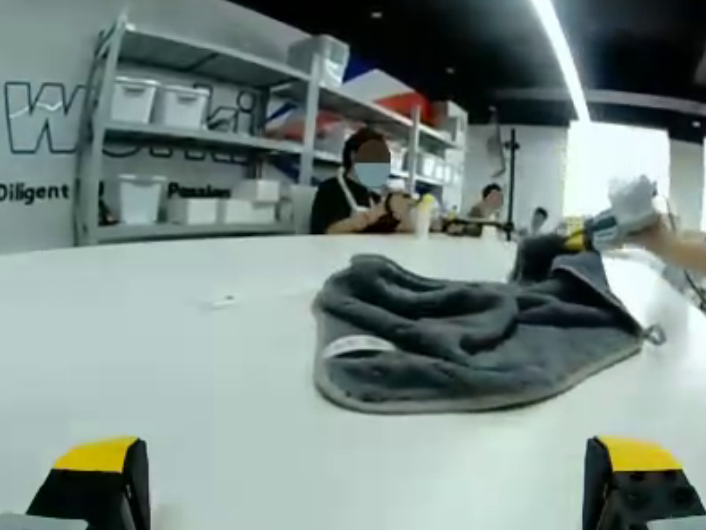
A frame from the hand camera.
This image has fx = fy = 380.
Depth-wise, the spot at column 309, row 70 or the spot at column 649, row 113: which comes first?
The spot at column 309, row 70
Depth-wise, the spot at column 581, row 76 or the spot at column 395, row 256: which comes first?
The spot at column 395, row 256
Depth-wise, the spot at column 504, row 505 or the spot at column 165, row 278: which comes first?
The spot at column 504, row 505
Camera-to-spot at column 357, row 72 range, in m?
4.00 m
